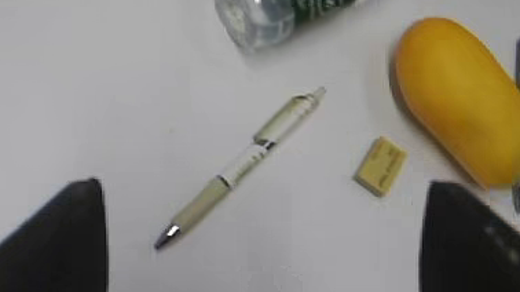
depth at the eraser at [380, 168] (inches): 16.9
the eraser at [380, 168] width across (inches): 0.9
length (the eraser at [380, 168]) (inches): 1.3
